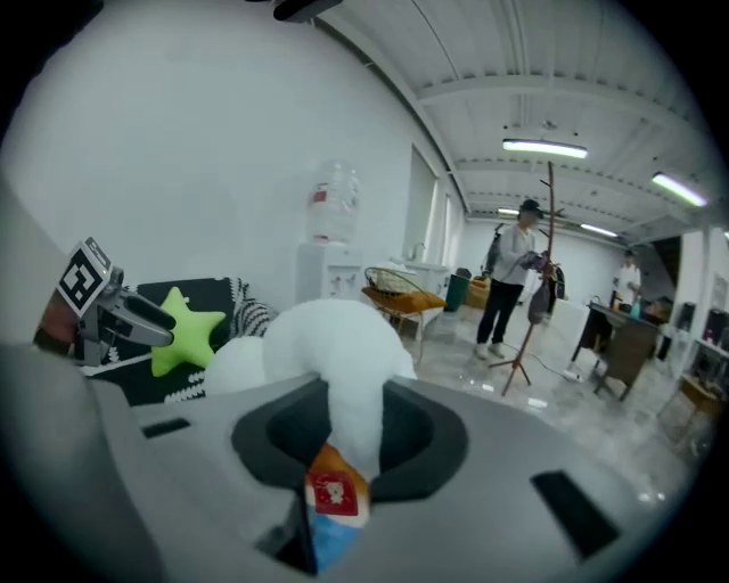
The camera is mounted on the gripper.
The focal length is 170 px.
- Which is the closer of the two, the spot at pixel 327,287 or the spot at pixel 234,312?
- the spot at pixel 234,312
- From the camera, how far is the spot at pixel 369,144? Answer in inches.
- about 49.6 in
- Which sits closer to the camera, the spot at pixel 385,241 or the spot at pixel 206,345, in this frame?
- the spot at pixel 206,345
- Camera-wise, the spot at pixel 201,212 or the spot at pixel 461,191, which is closer?
- the spot at pixel 201,212
- Estimate, in the real 3D scene, the distance from the spot at pixel 327,287 to the spot at pixel 369,144. Answer in inches.
- about 53.1 in
